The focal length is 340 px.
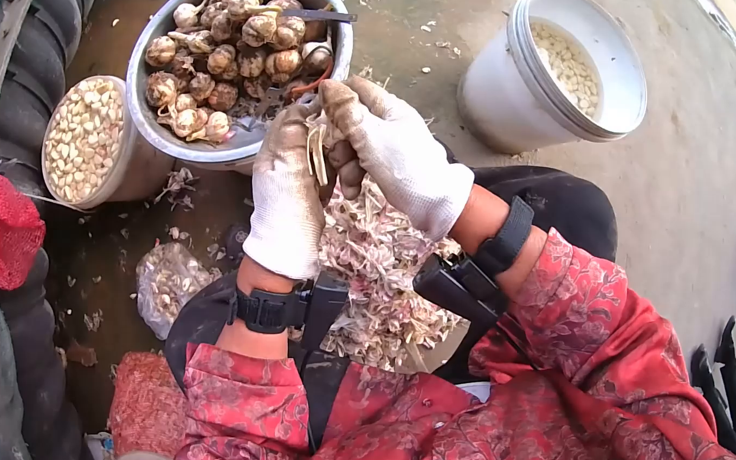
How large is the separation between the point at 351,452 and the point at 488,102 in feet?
2.232

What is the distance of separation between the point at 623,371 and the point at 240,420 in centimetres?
30.3

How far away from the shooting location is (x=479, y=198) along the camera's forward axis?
0.228 m

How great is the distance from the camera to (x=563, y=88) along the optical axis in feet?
1.991

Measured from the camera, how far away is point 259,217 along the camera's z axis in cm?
24.6

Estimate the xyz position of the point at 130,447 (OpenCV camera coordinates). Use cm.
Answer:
(-52.0, 44.6, 46.5)

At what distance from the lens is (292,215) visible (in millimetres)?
237

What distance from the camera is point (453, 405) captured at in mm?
313

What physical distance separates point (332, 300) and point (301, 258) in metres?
0.050

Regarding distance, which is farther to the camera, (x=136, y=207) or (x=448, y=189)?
(x=136, y=207)

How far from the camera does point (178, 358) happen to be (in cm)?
28.5

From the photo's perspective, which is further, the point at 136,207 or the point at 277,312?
the point at 136,207

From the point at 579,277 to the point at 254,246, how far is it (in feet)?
0.823

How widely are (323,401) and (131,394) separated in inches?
21.51

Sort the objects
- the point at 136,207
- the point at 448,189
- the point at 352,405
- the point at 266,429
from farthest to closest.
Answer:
the point at 136,207, the point at 352,405, the point at 266,429, the point at 448,189

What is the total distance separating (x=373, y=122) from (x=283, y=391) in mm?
233

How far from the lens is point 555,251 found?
8.74 inches

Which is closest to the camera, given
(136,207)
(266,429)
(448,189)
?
(448,189)

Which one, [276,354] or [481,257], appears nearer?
[481,257]

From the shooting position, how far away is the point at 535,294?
0.227 metres

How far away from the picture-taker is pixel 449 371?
42.9cm

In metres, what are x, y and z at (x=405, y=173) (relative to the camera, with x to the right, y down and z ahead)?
(0.024, -0.038, 0.219)

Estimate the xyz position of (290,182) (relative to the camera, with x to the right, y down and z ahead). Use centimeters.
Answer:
(-5.6, -3.4, 23.4)
